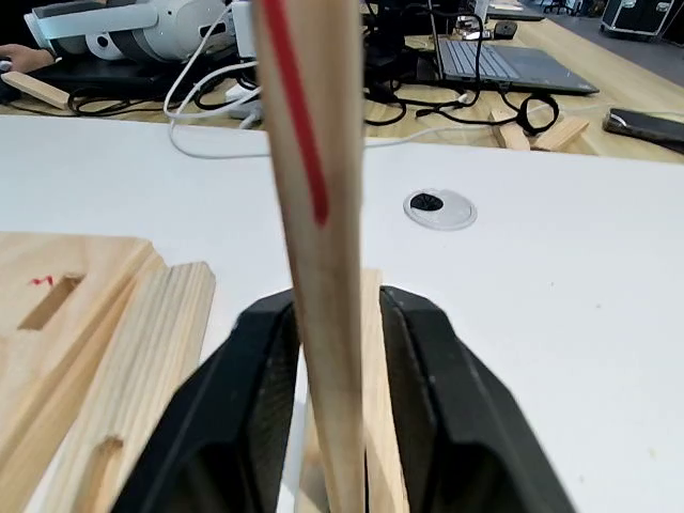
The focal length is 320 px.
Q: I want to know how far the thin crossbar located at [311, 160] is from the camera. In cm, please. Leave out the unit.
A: 5.0
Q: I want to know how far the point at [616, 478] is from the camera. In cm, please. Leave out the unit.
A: 13.0
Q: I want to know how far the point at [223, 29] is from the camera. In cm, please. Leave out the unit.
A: 51.8
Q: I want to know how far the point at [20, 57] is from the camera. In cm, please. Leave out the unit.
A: 49.5
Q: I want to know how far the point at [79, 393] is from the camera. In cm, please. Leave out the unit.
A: 14.2
